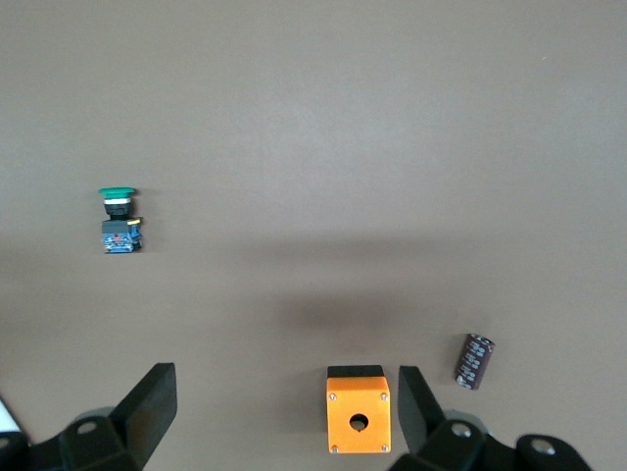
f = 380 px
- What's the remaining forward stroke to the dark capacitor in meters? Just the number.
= 0.28
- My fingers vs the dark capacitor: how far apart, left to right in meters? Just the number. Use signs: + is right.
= 0.21
